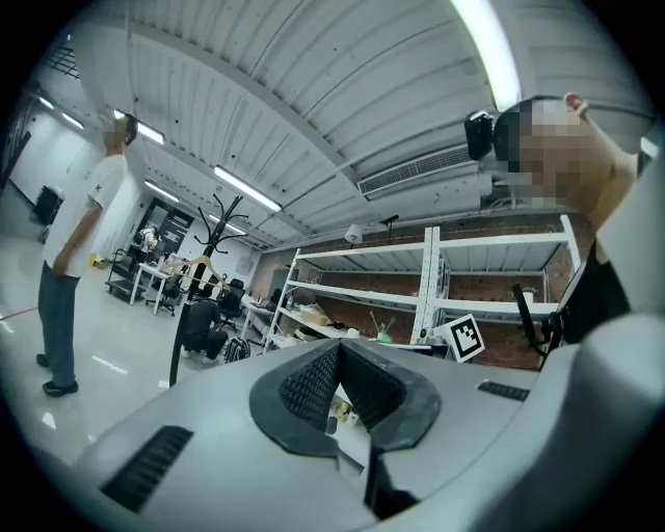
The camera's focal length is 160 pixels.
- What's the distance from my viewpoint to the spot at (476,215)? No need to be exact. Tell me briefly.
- Somewhere near 1.3 meters.
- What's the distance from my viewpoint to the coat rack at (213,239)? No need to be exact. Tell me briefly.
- Somewhere near 0.8 meters.
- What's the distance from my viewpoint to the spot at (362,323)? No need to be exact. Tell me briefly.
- Somewhere near 1.9 meters.
